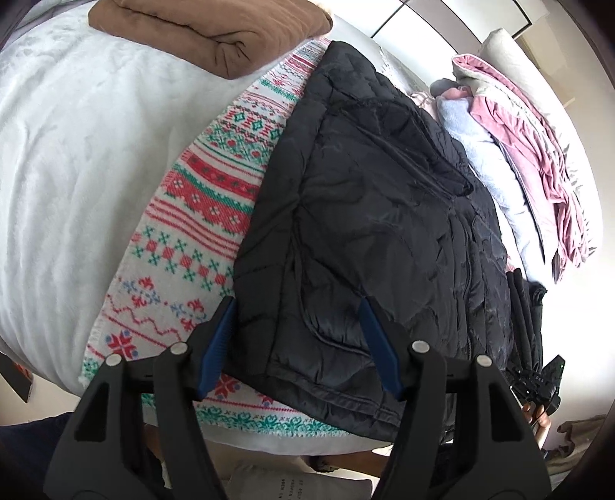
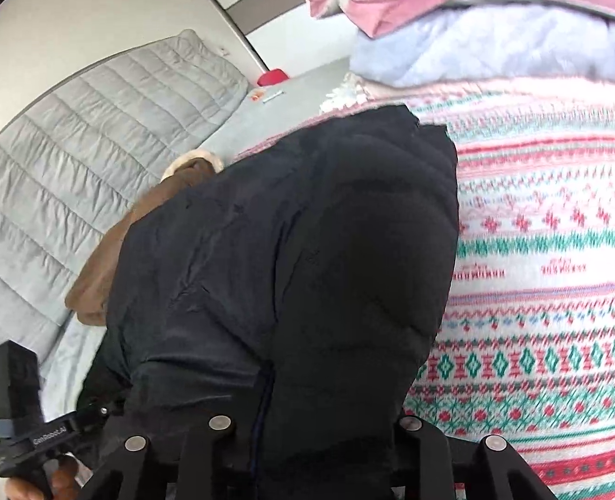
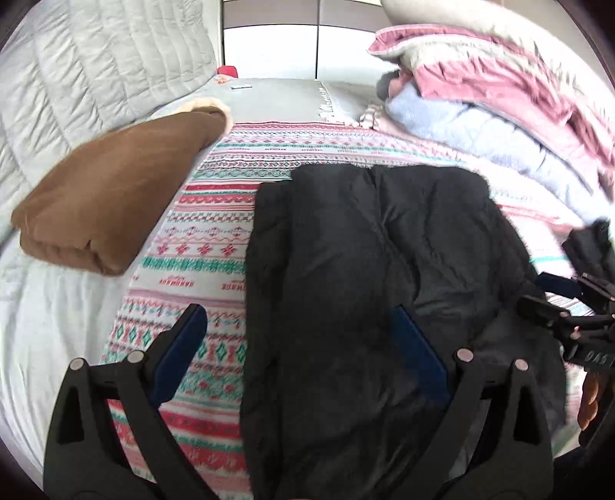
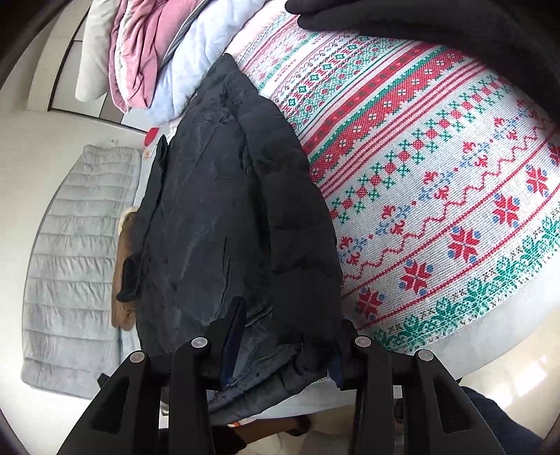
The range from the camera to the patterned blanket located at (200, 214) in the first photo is 131 mm.
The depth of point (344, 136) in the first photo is 201 mm.
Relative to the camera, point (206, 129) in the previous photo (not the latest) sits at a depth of 375 mm.
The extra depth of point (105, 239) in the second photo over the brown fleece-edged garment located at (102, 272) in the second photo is 113 mm.
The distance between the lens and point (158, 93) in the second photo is 904 mm.
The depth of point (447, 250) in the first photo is 228 mm.
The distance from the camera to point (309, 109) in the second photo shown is 671 mm.
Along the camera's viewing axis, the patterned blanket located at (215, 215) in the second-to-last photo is 300 mm out.
